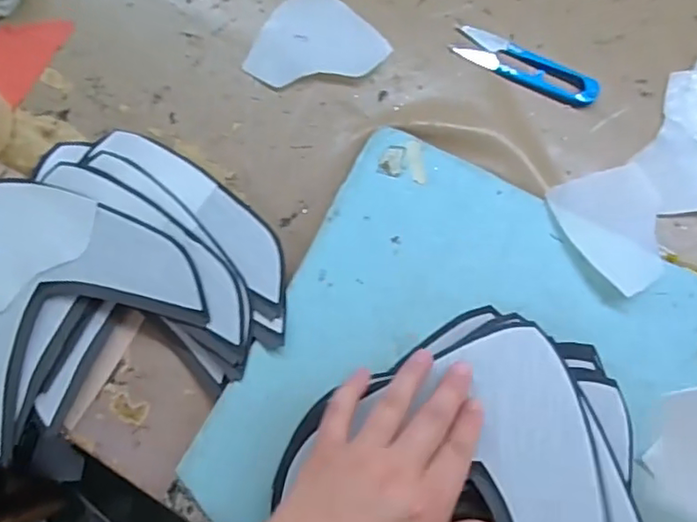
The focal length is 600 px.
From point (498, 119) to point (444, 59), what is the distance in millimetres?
64

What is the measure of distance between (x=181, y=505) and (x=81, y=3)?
39.6 centimetres

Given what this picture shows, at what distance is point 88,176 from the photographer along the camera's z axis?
1.417ft

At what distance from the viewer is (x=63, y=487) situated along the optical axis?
3.325ft

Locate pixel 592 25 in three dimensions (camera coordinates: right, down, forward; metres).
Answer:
(0.195, -0.188, 0.481)

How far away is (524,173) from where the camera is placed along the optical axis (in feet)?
1.459

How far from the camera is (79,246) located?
414 millimetres

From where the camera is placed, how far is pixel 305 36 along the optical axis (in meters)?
0.475

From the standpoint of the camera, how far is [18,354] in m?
0.404

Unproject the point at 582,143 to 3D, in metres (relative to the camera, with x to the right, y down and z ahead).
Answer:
(0.178, -0.089, 0.456)

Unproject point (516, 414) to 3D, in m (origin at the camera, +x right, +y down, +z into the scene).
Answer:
(0.099, 0.090, 0.347)

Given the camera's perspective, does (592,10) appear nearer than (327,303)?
No

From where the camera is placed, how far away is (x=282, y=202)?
450 millimetres

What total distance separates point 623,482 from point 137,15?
483mm

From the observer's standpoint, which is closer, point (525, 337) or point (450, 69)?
point (525, 337)

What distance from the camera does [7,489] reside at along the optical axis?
101.2 cm

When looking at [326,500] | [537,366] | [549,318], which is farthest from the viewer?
[549,318]

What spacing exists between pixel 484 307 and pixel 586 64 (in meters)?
0.221

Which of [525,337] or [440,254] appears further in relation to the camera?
[440,254]

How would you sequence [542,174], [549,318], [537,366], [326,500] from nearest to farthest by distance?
[326,500] → [537,366] → [549,318] → [542,174]

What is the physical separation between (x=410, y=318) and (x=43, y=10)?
0.386 m

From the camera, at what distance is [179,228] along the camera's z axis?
1.379 feet

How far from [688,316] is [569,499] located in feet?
0.505
